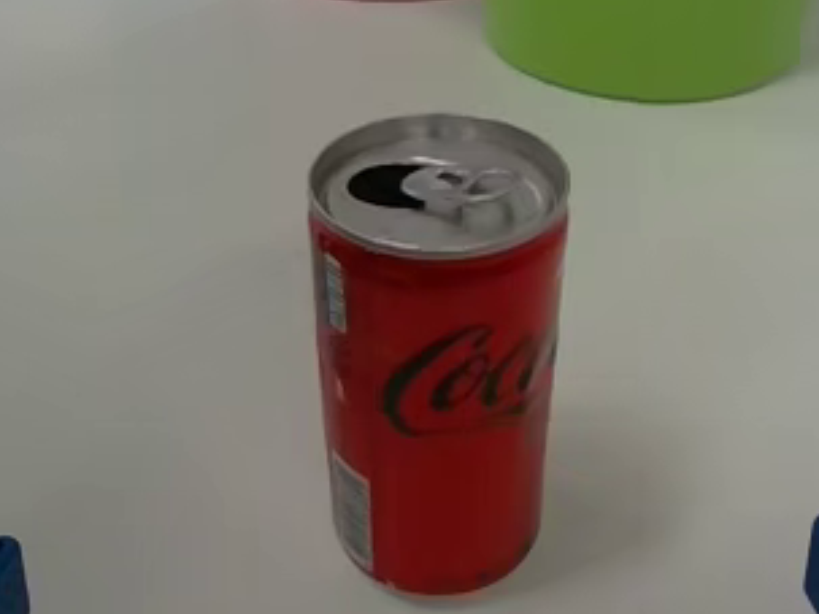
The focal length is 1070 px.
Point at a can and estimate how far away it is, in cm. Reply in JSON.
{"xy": [439, 352], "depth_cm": 20.6}
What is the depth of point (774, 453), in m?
0.289
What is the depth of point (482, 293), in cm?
20.0
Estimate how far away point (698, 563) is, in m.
0.259
